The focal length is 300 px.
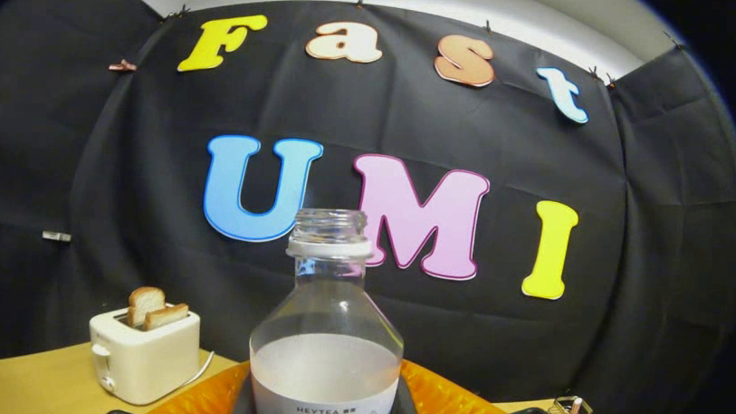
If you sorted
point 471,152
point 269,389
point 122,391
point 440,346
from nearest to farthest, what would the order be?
1. point 269,389
2. point 122,391
3. point 440,346
4. point 471,152

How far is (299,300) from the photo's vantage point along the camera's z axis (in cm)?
10.1

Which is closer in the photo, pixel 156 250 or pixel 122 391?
pixel 122 391

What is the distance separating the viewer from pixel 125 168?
0.72 meters

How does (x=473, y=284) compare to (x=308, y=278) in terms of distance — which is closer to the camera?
(x=308, y=278)

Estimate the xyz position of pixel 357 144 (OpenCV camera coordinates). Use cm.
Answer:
(-2.4, -18.0, 72.9)

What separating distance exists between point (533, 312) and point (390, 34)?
1019mm

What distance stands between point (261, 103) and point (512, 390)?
46.19 inches

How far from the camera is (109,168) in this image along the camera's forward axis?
28.63 inches

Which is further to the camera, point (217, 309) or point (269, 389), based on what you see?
point (217, 309)

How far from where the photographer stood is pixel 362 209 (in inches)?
27.36

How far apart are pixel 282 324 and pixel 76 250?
1.11 m

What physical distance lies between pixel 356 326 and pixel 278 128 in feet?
2.44

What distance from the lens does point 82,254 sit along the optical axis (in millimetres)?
650

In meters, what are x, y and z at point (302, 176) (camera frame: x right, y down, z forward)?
(-0.157, -0.089, 0.712)

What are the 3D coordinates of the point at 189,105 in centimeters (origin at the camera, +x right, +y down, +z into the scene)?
(-53.9, -38.6, 76.1)

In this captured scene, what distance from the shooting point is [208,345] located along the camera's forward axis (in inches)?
24.71

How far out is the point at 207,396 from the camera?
80 mm

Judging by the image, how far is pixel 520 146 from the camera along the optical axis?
73.6 centimetres

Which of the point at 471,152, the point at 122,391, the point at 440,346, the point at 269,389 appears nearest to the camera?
the point at 269,389

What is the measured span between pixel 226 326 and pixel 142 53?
1304 mm

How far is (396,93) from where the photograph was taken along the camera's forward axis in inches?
29.99

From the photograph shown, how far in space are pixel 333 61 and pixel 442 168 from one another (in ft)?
1.58
